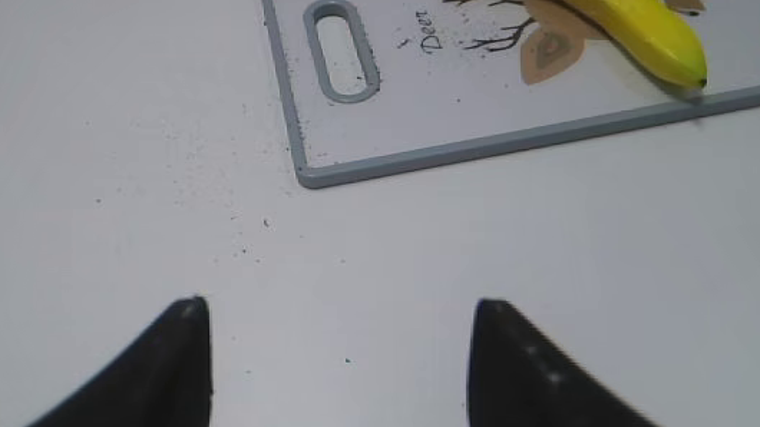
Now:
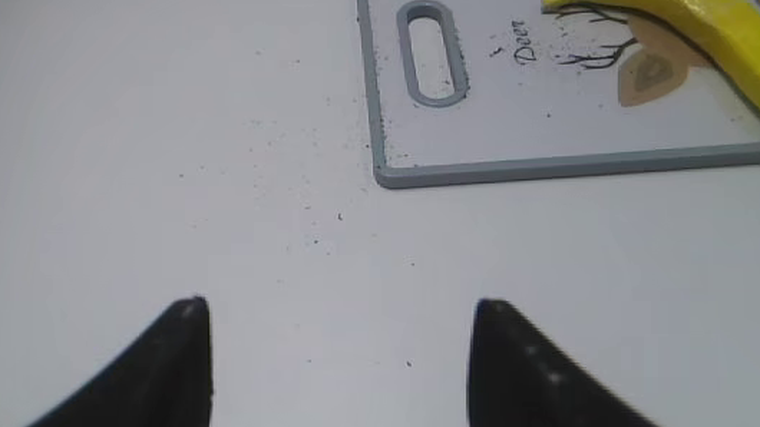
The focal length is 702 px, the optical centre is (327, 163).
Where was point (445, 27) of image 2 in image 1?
[352, 24]
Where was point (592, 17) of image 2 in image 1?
[491, 1]
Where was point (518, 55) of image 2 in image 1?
[424, 44]
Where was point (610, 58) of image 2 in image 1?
[510, 39]
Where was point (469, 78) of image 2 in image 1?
[380, 71]
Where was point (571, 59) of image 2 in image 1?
[474, 43]
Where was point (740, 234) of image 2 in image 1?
[647, 194]
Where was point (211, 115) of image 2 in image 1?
[124, 134]
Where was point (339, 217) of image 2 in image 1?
[265, 222]
